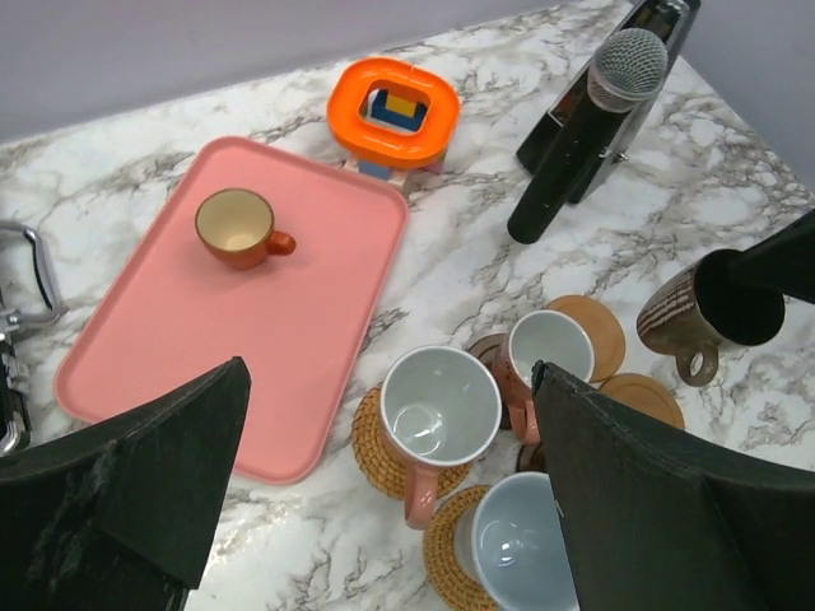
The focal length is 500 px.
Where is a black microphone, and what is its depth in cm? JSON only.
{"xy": [629, 66], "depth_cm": 33.5}
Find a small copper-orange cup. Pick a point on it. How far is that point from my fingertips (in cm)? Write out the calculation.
Where the fingertips would meet: at (389, 374), depth: about 14.9 cm
Small copper-orange cup: at (233, 219), depth: about 42.5 cm
Forward = object depth - fingertip depth = 42.5 - 14.9 = 27.6 cm
Right of the fingertips: about -14.5 cm
Down from the fingertips: about -9.7 cm
Straight-line distance = sqrt(forward^2 + right^2 + down^2) = sqrt(27.6^2 + (-14.5)^2 + (-9.7)^2) = 32.7 cm
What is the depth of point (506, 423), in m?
0.44
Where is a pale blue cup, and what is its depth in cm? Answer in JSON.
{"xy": [511, 547], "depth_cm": 37.0}
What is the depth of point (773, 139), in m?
0.68
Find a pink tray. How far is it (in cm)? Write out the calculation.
Pixel: (176, 312)
Edges: (129, 262), (359, 347)
Size in the image = sqrt((359 - 129)^2 + (347 - 262)^2) = 245 px
True size: about 21.9 cm
Depth = focal length * true size / size in the image = 500 * 21.9 / 245 = 44.7 cm
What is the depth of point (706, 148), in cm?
63.4
